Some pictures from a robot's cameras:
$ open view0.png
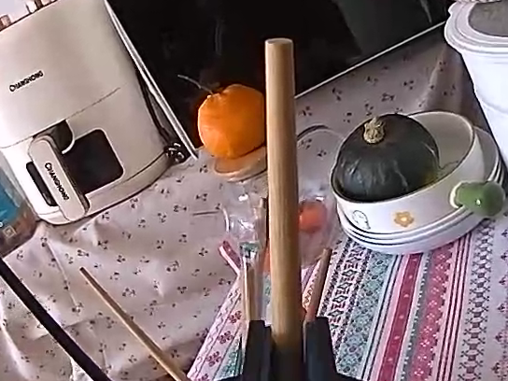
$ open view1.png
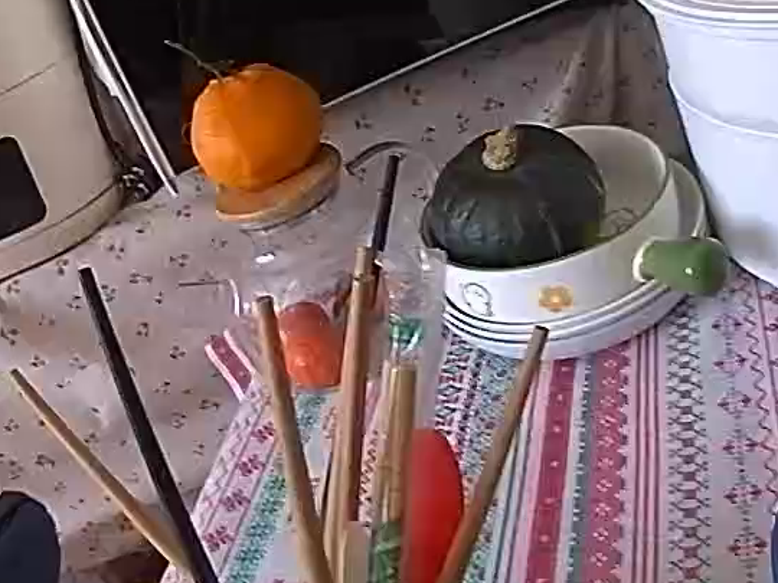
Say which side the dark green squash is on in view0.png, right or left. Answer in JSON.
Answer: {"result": "right"}
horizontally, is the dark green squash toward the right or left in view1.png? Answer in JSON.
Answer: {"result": "right"}
